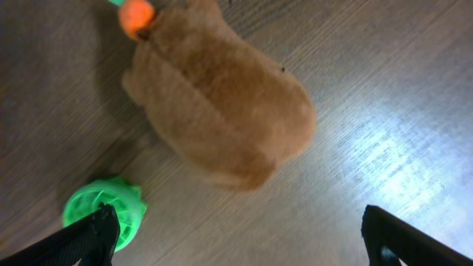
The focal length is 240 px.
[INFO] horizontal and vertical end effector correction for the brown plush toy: Left by 0.3 centimetres / up by 3.9 centimetres.
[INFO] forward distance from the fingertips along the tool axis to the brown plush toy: 2.6 centimetres.
